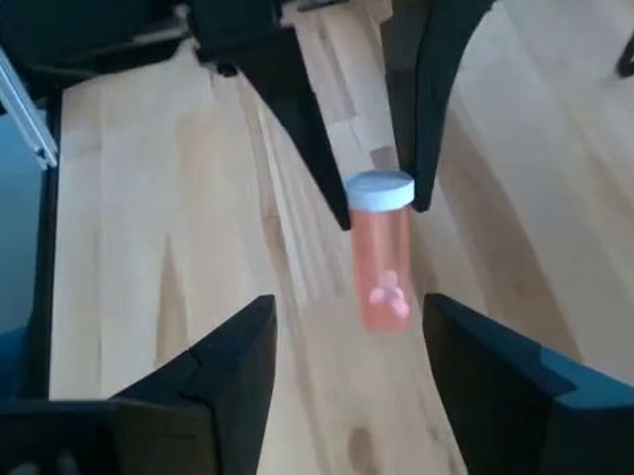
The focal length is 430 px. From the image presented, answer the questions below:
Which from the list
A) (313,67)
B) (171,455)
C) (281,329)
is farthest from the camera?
(313,67)

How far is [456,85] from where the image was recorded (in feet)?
1.197

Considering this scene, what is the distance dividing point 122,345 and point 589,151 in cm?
39.8

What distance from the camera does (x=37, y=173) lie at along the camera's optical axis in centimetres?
45.5

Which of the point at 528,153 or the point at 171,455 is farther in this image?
the point at 528,153

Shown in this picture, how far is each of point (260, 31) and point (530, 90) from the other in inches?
11.92

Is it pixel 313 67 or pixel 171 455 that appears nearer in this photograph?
pixel 171 455

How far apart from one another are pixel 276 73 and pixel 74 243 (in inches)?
14.24

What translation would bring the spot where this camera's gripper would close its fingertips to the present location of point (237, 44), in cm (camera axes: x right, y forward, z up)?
(-3.2, 0.9, 7.2)

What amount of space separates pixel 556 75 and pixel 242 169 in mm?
275

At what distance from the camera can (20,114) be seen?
1.441ft

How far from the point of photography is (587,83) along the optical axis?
0.335 m

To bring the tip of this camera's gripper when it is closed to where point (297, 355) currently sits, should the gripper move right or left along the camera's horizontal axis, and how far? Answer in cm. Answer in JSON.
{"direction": "left", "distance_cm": 2.4}

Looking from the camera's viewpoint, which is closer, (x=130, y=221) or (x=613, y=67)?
(x=613, y=67)

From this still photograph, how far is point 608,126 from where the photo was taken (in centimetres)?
31.8

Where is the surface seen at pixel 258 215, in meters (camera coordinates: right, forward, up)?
(-0.050, 0.367, 0.019)

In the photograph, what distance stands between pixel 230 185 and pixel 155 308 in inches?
4.90

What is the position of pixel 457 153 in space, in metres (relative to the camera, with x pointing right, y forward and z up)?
(0.112, 0.342, 0.067)

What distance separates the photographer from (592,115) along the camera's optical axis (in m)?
0.325

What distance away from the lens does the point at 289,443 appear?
0.967 feet

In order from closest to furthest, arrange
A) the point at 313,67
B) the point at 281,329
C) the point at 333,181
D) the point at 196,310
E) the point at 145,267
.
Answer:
the point at 333,181 → the point at 281,329 → the point at 196,310 → the point at 145,267 → the point at 313,67

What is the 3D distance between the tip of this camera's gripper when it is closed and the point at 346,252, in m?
0.227

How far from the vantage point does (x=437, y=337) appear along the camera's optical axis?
0.315 ft

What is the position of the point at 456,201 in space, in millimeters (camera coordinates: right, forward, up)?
(107, 328, 28)

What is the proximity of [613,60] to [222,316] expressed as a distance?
0.371 m

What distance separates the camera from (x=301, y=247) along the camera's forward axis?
1.137 feet

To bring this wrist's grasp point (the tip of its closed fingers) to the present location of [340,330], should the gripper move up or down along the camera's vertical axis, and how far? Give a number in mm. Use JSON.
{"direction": "down", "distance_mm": 50}
